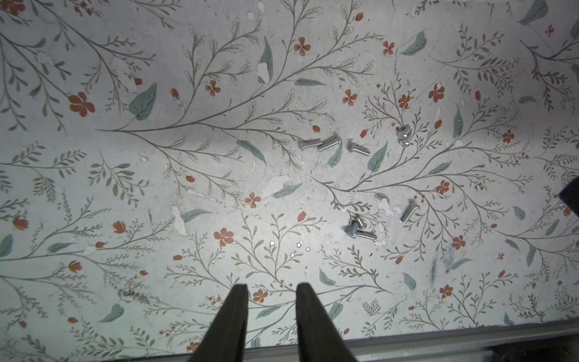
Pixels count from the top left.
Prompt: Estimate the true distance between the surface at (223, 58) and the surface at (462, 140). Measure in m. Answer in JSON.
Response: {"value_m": 0.26}

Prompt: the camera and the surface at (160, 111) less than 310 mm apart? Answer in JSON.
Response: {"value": true}

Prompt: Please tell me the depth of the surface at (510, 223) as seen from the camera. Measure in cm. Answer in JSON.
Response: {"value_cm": 24}

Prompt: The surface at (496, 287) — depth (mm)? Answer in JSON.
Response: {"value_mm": 264}

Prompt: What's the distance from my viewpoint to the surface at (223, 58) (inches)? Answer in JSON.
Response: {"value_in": 7}

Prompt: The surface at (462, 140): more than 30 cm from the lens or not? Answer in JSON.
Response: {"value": false}

